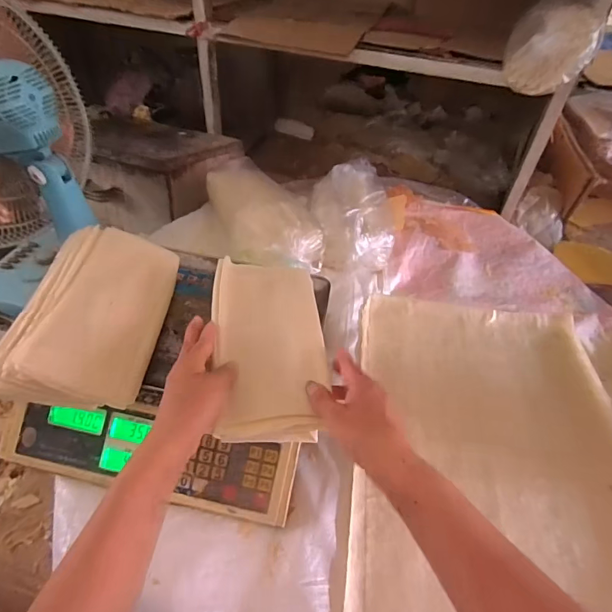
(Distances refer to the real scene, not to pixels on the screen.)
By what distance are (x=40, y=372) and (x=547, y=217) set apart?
956mm

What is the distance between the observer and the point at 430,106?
1.21 metres

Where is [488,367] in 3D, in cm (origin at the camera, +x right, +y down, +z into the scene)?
(27.6, 9.2, 63.4)

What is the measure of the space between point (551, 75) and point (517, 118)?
0.42 m

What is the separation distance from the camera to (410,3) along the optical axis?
1.04m

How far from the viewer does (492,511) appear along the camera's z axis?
47.9 centimetres

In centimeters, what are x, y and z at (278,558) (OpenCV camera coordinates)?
(-2.9, 26.6, 43.8)

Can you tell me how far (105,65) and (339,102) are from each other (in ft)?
2.87

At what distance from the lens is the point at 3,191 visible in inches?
28.28

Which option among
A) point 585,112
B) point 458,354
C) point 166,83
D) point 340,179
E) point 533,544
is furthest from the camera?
point 166,83

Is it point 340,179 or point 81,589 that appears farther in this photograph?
point 340,179

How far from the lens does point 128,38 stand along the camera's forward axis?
128.8cm

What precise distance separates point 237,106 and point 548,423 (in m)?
1.25

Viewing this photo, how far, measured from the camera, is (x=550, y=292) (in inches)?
30.25

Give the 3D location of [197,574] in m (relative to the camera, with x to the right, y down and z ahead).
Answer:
(-0.108, 0.267, 0.413)

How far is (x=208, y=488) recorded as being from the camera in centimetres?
45.4

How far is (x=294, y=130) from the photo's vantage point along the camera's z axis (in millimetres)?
1322

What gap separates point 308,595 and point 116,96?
59.69 inches

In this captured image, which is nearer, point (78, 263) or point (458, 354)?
point (78, 263)

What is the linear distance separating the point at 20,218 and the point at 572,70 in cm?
97.8

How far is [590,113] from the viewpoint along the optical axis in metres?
1.07

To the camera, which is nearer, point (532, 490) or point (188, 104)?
point (532, 490)

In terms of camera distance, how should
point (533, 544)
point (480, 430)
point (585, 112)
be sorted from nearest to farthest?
1. point (533, 544)
2. point (480, 430)
3. point (585, 112)
